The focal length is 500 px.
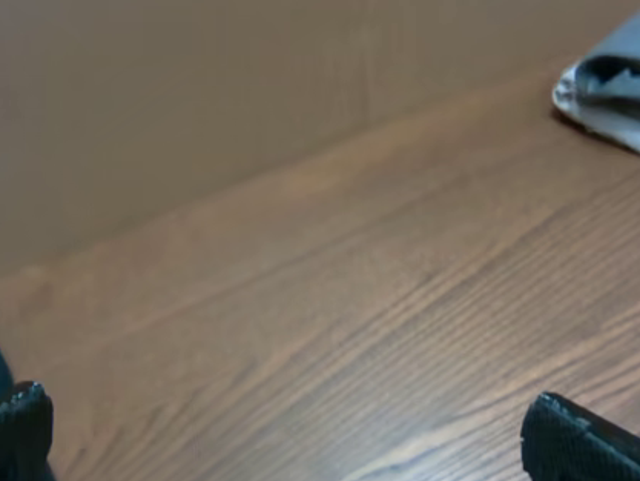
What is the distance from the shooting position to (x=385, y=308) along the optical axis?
0.443 m

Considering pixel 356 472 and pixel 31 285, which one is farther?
pixel 31 285

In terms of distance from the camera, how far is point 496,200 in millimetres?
530

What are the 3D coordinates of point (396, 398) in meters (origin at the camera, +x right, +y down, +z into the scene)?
(0.057, 0.118, 0.378)

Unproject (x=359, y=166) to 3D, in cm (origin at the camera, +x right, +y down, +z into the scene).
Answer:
(4.7, -8.9, 60.4)

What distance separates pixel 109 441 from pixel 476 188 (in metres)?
0.429

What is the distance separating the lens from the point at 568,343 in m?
0.397

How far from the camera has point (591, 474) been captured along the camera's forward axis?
7.8 cm

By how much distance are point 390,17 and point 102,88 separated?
1.093ft

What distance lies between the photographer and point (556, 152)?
1.898 ft

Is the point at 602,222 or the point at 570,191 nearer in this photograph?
the point at 602,222

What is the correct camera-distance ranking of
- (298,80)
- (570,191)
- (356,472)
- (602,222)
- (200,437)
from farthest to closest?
(298,80) → (570,191) → (602,222) → (200,437) → (356,472)

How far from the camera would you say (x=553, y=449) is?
0.088m

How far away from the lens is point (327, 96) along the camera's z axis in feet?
1.975

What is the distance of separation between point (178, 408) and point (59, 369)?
0.128 meters

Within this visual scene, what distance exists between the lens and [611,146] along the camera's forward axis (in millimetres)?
576

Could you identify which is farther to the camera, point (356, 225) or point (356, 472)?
point (356, 225)

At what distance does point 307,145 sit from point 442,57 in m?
0.214

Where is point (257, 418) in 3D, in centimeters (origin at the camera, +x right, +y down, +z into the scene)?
(-4.8, 13.5, 37.7)

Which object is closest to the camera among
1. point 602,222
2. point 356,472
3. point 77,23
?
point 356,472

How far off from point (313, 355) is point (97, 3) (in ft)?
1.161

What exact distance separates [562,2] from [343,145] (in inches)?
14.86

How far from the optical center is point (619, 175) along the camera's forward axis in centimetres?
53.7
